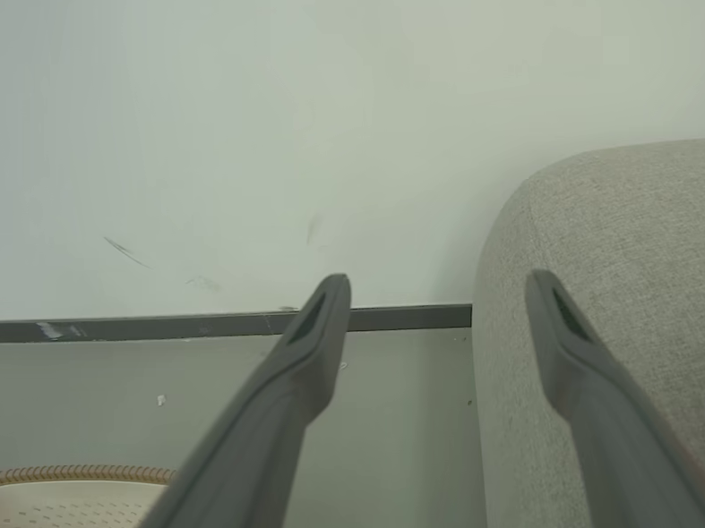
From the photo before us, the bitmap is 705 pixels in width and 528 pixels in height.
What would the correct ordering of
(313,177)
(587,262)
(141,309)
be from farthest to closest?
(141,309) > (313,177) > (587,262)

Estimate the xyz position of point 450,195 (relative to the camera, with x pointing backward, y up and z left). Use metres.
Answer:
(-0.475, 0.074, -0.107)

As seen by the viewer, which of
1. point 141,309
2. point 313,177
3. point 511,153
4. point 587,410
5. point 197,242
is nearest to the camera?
point 587,410

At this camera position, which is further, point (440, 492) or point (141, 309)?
point (141, 309)

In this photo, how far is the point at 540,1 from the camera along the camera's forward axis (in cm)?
33.9

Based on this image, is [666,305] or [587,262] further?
[587,262]

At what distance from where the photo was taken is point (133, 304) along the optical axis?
2.189 ft

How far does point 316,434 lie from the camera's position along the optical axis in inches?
21.04

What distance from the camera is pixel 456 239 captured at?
51.4cm

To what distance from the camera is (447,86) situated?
39.8 centimetres

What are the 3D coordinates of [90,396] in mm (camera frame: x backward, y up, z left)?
(-643, -180, 354)

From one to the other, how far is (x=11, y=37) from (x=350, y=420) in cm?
51.4

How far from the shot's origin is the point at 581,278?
21.5 centimetres

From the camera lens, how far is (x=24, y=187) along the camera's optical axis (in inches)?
21.70

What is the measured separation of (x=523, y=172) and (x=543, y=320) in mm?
401

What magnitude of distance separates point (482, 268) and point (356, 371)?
299 millimetres

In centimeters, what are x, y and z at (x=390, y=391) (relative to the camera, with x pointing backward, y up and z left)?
(-56.0, -16.3, -4.9)

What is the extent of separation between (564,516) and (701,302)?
10.8 centimetres

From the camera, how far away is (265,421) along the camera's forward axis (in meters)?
0.073

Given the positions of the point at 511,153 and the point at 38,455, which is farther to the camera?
the point at 38,455

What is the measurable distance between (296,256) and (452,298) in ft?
0.687

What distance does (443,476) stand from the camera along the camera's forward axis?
18.38 inches
